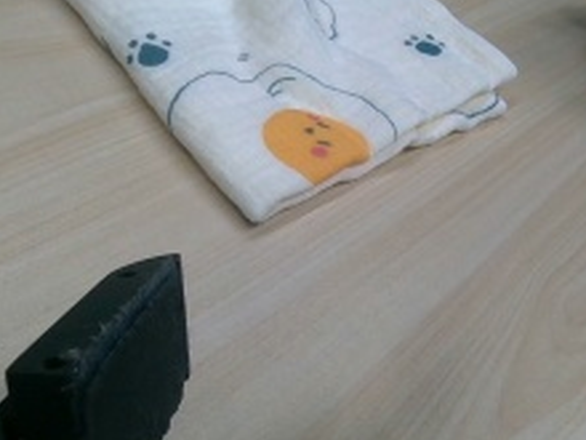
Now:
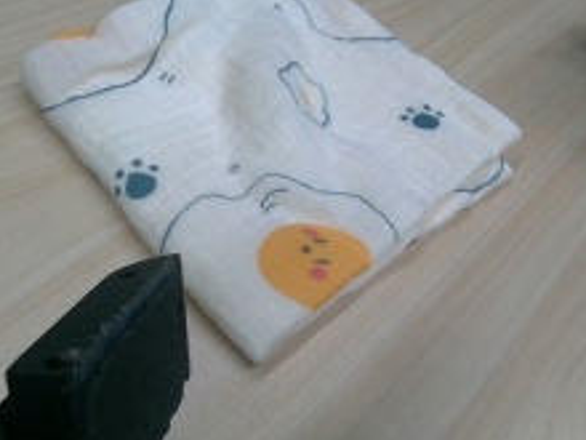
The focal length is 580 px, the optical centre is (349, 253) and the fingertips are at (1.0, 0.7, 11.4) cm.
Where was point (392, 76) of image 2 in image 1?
[399, 6]
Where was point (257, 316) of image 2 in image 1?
[258, 176]
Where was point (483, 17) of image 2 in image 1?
out of view
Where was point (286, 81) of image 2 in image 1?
out of view
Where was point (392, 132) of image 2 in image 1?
[396, 52]
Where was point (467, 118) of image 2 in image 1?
[467, 52]
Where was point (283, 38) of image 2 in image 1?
out of view
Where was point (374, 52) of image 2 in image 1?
out of view
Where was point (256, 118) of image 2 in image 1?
[269, 15]
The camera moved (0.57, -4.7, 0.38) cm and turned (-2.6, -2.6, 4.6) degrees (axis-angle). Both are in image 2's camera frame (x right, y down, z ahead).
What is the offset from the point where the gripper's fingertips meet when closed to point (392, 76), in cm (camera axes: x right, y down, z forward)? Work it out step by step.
Match in image 1: (399, 6)
Lens distortion: small
Corrected for the turn = (399, 6) rotated by (2.6, 2.6, -4.6) degrees = (405, -31)
Shift in y = -31 − 76 = -107 px
Pixels from centre = -31 − 253 = -284 px
Depth = (focal length × move down − pixels from centre × move ahead) ÷ shift = (580 × (-4.7) − (-284) × 0.38) ÷ (-107) = (-2726 − (-107.92)) ÷ (-107) = -2618.08 ÷ (-107) = 24.5 cm
Right of the camera = (x − centre x) × depth ÷ focal length = (392 − 349) × 24.5 ÷ 580 = 1.8 cm
Down from the camera = (y − centre y) × depth ÷ focal length = (76 − 253) × 24.5 ÷ 580 = -7.5 cm
From the fingertips = (right, down, depth) − fingertips = (1.8, -7.5, 24.5) − (1.0, 0.7, 11.4) = (0.8, -8.2, 13.1) cm
Is that point where the fingertips would close? no
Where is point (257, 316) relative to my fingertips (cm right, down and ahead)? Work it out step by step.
Match in image 1: (258, 176)
Lens distortion: small
Corrected for the turn = (258, 176) rotated by (2.6, 2.6, -4.6) degrees = (277, 156)
Shift in y = 156 − 316 = -160 px
Pixels from centre = 156 − 253 = -97 px
Depth = (focal length × move down − pixels from centre × move ahead) ÷ shift = (580 × (-4.7) − (-97) × 0.38) ÷ (-160) = (-2726 − (-36.86)) ÷ (-160) = -2689.14 ÷ (-160) = 16.8 cm
Right of the camera = (x − centre x) × depth ÷ focal length = (257 − 349) × 16.8 ÷ 580 = -2.7 cm
Down from the camera = (y − centre y) × depth ÷ focal length = (316 − 253) × 16.8 ÷ 580 = 1.8 cm
From the fingertips = (right, down, depth) − fingertips = (-2.7, 1.8, 16.8) − (1.0, 0.7, 11.4) = (-3.7, 1.1, 5.4) cm
Is that point where the fingertips would close? no
